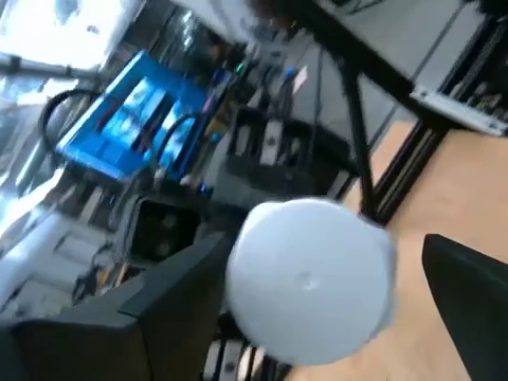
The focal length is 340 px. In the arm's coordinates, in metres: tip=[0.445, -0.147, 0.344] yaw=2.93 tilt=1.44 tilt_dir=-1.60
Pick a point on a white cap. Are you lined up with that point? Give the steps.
White cap: at (312, 277)
Where the gripper would land if lowered vertically: right of the picture
Error right in the picture ≈ 0.010 m (measured parallel to the ground, though from here the point appears left of the landing spot)
Error up in the picture ≈ -0.027 m
Picture right, in the arm's axes = (cos(yaw), sin(yaw)) = (cos(2.93), sin(2.93)) = (-0.978, 0.210)
Picture up, in the arm's axes = (-sin(yaw), cos(yaw)) = (-0.210, -0.978)
Move = error right × picture right + error up × picture up = 0.010 × (-0.978, 0.210) + (-0.027) × (-0.210, -0.978) = (-0.004, 0.029) m
Target = tip + move = (0.445, -0.147) + (-0.004, 0.029) = (0.441, -0.118) m
Length of the move = √((-0.004)² + 0.029²) = 0.029 m
Lined up (within 0.02 m)? 0.029 ≥ 0.02, so no
